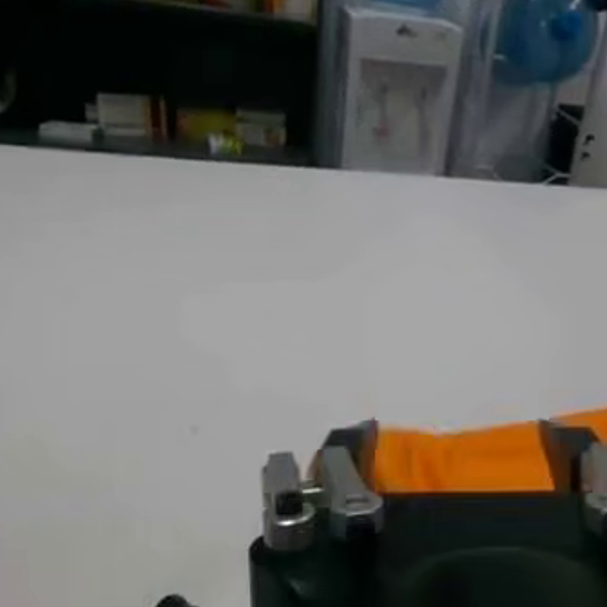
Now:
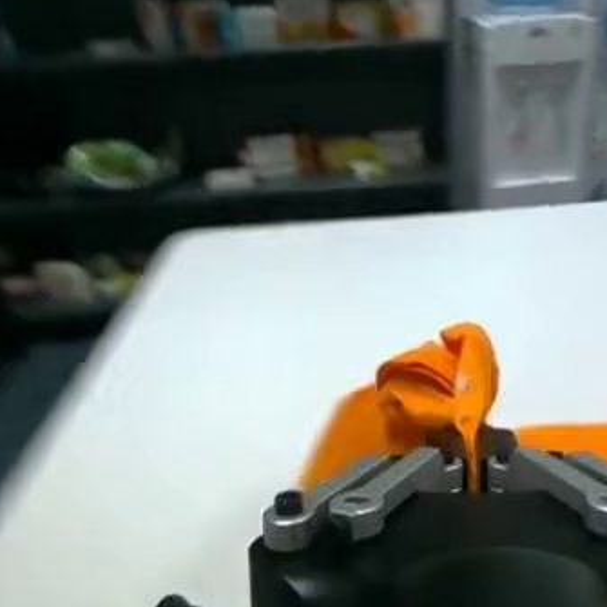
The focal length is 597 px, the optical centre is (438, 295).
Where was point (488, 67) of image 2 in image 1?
[352, 58]
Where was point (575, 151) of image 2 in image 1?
[437, 154]
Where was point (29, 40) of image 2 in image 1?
out of view
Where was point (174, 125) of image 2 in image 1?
[11, 68]
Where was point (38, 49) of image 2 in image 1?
out of view
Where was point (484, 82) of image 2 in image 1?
[349, 72]
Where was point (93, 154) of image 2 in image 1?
out of view
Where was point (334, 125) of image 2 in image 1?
[195, 94]
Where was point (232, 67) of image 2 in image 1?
[85, 13]
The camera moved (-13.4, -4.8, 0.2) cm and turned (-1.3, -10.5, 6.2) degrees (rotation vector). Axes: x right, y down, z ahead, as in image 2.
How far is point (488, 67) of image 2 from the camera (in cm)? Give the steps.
In image 1: (352, 58)
Lens distortion: small
Corrected for the turn = (352, 58) rotated by (1.3, 10.5, -6.2) degrees = (436, 50)
Shift in x = 436 - 488 = -52 px
Pixels from centre = 436 - 438 = -2 px
Depth = (focal length * move right - pixels from centre * move ahead) / shift = (597 * (-13.4) - (-2) * 0.2) / (-52) = (-7999.8 - (-0.4)) / (-52) = -7999.4 / (-52) = 153.8 cm
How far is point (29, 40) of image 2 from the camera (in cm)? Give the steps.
In image 1: out of view, so can't triangulate
Depth by eye: about 170.5 cm
